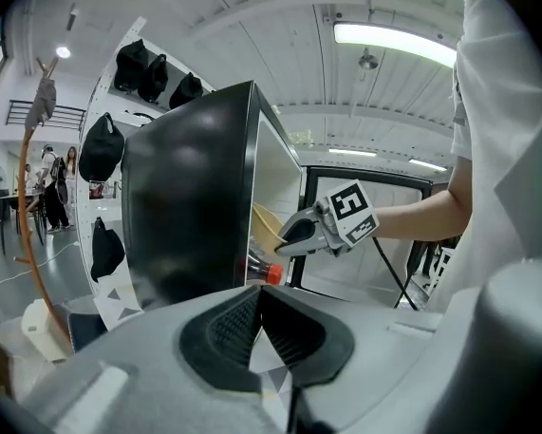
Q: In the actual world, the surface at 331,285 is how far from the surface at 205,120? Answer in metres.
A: About 0.569 metres.
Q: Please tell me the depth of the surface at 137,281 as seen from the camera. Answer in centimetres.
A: Approximately 26.0 centimetres.
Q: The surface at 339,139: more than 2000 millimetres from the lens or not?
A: Yes
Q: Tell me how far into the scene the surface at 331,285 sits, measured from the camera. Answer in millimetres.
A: Looks like 469 millimetres.
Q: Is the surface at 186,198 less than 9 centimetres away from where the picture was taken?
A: No
